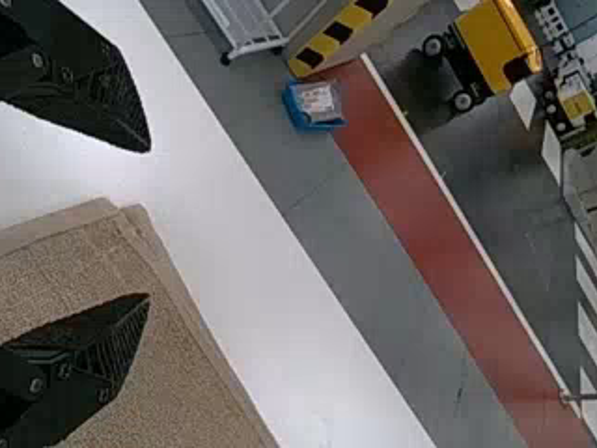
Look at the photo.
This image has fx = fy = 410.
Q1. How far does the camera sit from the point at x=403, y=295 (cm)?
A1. 197.2 centimetres

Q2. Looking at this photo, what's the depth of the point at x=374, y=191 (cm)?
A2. 213.9 centimetres

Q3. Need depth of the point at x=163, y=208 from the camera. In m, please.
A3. 0.303 metres

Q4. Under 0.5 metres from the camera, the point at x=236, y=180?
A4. yep

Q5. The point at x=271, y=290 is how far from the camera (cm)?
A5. 34.8 centimetres

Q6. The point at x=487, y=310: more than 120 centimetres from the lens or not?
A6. yep

